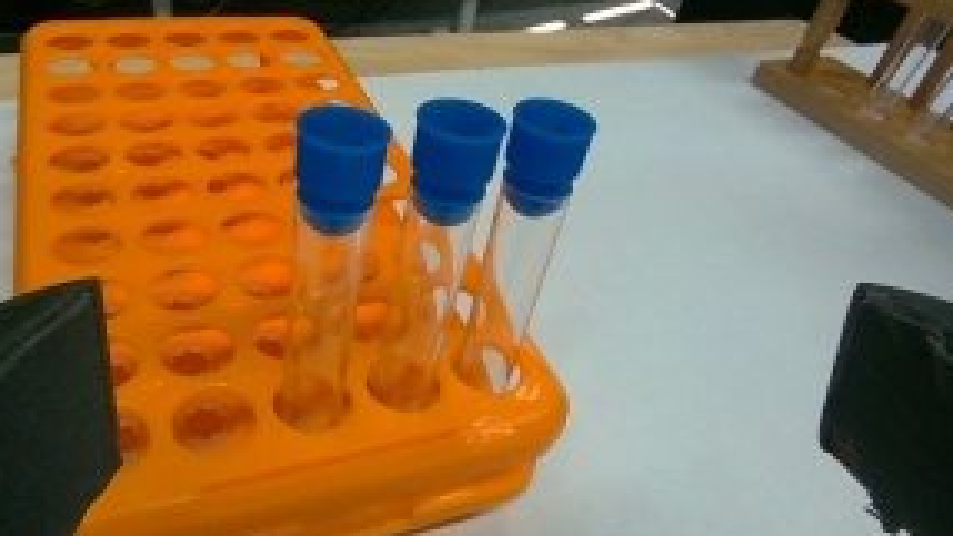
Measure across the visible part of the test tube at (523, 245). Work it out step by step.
Actual size ≈ 1.4 cm
Edge pixels: (490, 235), (551, 254)
Size in the image = sqrt((551 - 490)^2 + (254 - 235)^2) = 64 px
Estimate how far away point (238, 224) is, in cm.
21.7
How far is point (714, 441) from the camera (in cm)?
23.6
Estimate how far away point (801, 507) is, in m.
0.22
